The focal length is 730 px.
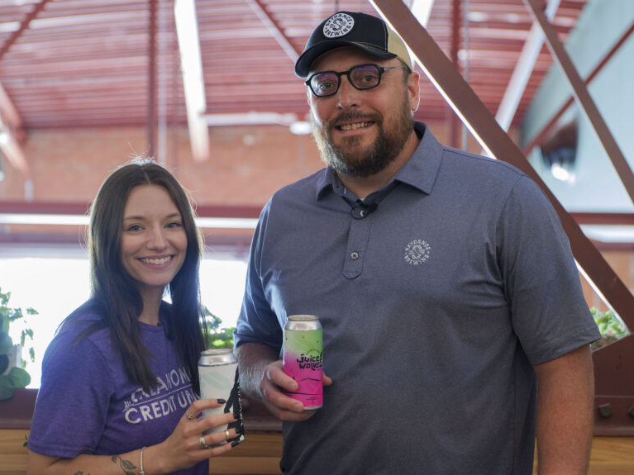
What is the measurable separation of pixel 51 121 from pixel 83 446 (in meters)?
11.8

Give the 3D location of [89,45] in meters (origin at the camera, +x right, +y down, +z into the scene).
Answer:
(-3.14, -2.65, 9.90)

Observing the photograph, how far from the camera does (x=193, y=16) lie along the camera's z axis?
30.3 ft

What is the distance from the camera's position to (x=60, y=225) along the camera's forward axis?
12.3 metres

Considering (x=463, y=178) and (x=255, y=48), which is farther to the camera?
(x=255, y=48)

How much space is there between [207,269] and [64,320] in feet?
1.77

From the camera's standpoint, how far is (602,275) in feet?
6.57

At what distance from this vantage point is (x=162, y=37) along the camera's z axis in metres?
10.1

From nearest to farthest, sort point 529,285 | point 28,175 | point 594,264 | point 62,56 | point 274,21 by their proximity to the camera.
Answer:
point 529,285 → point 594,264 → point 274,21 → point 62,56 → point 28,175

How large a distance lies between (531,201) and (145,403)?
0.87 m

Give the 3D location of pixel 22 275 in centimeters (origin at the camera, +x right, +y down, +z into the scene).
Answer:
(-483, 62, 1171)

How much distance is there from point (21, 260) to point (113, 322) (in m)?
11.2

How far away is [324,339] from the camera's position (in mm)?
1525

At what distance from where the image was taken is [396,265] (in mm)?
1464

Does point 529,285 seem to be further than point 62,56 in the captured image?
No

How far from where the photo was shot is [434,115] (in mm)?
11997

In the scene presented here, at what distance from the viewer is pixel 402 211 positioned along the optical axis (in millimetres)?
1517

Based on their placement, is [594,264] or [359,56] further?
[594,264]

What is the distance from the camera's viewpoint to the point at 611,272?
6.59ft

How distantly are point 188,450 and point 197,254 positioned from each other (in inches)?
20.4

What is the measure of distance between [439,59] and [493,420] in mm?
1024

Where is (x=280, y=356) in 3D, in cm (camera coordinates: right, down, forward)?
(-9, 29, 175)

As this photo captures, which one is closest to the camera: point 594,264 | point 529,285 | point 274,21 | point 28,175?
point 529,285
